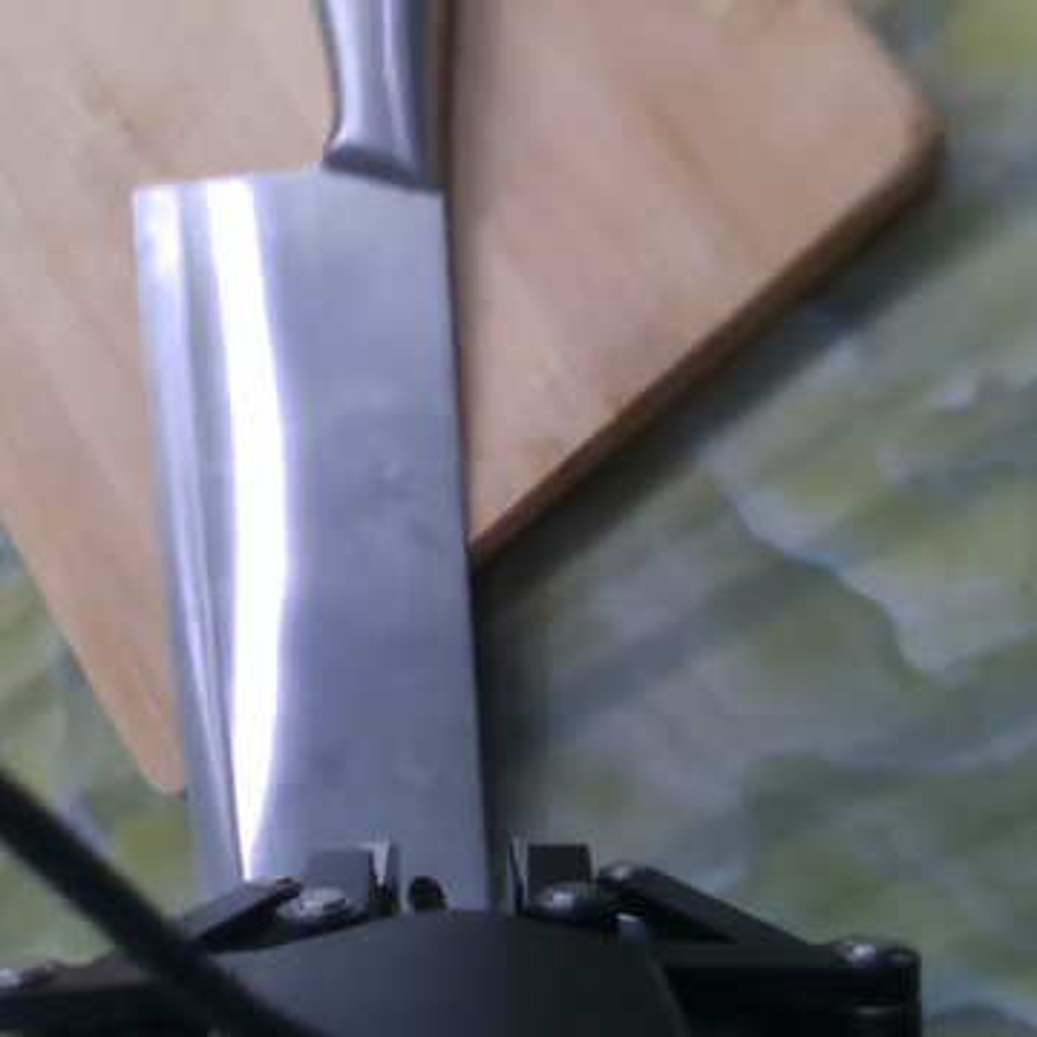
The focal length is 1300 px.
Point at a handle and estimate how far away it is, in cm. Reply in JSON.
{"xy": [381, 119], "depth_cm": 27.3}
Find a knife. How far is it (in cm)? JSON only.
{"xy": [298, 306], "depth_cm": 28.8}
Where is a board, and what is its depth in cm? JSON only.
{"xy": [695, 133], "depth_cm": 25.4}
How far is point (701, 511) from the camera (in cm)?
27.4
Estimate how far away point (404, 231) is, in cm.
27.9
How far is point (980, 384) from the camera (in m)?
0.25
